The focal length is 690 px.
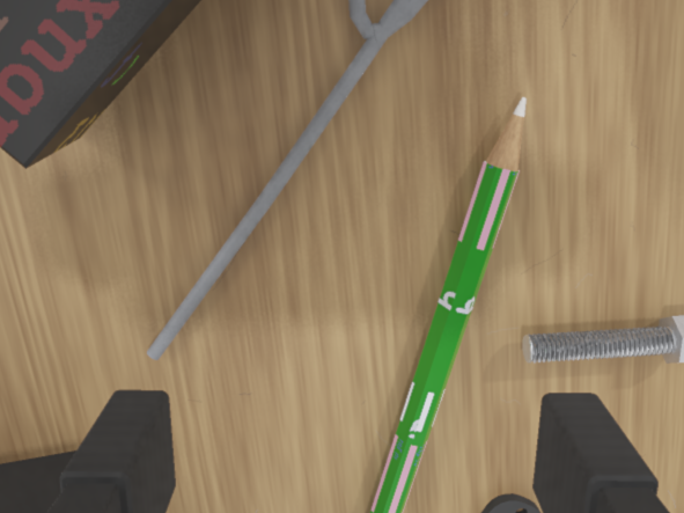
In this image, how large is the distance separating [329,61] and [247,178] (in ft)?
0.116

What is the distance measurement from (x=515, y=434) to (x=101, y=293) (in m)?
0.125

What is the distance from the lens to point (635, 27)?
0.170m

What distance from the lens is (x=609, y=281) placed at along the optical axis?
19.2 cm

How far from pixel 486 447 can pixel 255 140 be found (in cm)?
11.3

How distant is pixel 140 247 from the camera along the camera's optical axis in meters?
0.180

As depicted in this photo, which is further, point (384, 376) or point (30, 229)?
point (384, 376)

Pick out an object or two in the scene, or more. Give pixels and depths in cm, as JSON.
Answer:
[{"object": "bolt", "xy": [659, 339], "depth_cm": 18.9}, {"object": "pencil", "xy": [449, 323], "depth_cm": 18.3}]

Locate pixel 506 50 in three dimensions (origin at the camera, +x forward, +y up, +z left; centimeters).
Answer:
(17.0, 5.0, -4.0)

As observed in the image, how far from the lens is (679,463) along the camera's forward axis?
0.701 feet

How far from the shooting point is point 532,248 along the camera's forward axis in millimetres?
187

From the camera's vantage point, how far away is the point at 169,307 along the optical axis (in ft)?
0.611

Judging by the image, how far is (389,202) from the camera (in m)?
0.181

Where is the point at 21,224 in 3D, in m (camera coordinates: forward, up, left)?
(0.176, 0.008, 0.082)

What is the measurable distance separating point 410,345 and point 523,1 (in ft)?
0.307

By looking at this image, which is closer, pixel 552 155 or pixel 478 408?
pixel 552 155

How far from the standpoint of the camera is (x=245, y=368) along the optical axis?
194 mm
